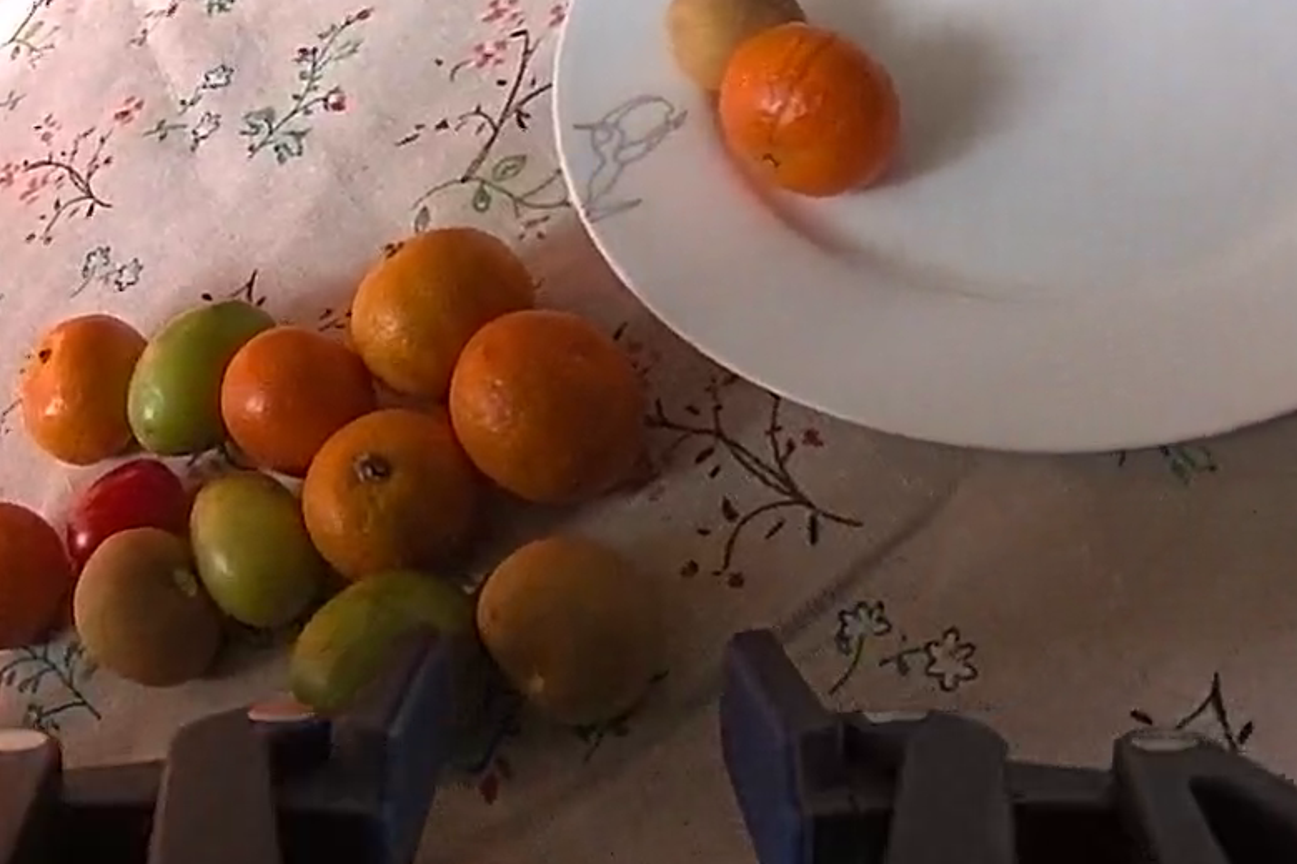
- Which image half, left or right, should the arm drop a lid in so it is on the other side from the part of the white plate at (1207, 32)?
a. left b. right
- a
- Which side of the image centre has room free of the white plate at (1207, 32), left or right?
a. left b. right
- a
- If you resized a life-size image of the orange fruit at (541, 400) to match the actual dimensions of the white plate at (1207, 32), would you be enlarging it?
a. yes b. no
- a
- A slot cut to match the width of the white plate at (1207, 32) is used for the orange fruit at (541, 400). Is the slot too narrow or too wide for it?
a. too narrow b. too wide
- b
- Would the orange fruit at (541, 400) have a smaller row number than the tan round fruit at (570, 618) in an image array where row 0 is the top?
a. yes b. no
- a
